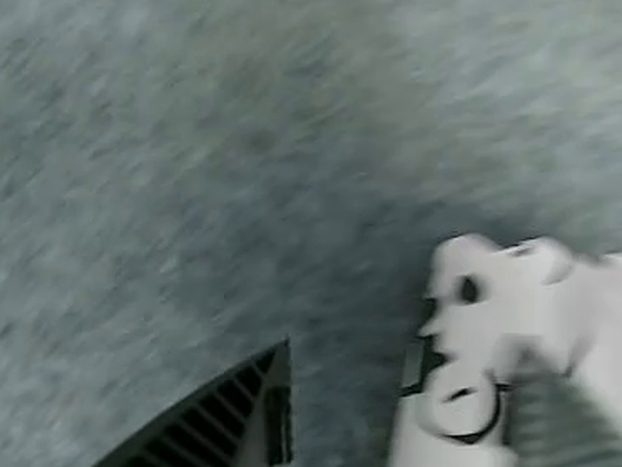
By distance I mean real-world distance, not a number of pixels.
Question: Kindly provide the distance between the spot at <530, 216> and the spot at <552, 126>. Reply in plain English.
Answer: The Euclidean distance from the spot at <530, 216> to the spot at <552, 126> measures 0.034 m.

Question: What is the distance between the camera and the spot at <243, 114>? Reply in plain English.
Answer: The camera sees the spot at <243, 114> at a depth of 0.249 m.

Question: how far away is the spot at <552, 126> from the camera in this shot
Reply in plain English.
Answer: The spot at <552, 126> sits 0.274 m from the camera.

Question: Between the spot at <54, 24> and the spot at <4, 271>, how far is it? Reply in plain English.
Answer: In the real scene, the spot at <4, 271> and the spot at <54, 24> are separated by 0.078 m, point to point.

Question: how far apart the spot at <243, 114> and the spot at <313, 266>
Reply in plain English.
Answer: In the real scene, the spot at <243, 114> and the spot at <313, 266> are separated by 0.055 m, point to point.

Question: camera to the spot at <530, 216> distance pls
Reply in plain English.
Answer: The photo places the spot at <530, 216> at a depth of 0.269 m.

